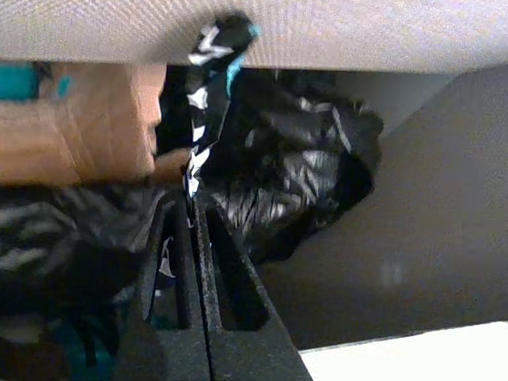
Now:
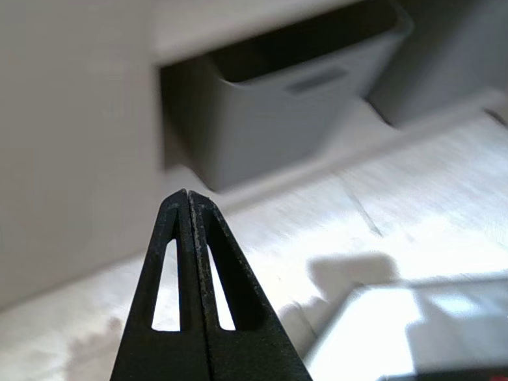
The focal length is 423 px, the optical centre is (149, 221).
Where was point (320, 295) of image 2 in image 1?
out of view
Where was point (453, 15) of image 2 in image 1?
out of view
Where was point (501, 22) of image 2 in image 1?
out of view
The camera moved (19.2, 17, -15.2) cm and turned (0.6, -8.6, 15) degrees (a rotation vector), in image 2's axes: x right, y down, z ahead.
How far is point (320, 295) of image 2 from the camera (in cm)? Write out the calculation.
In image 1: out of view, so can't triangulate
Depth: about 69.9 cm
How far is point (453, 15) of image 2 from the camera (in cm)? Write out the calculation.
In image 1: out of view, so can't triangulate
Depth: about 56.5 cm
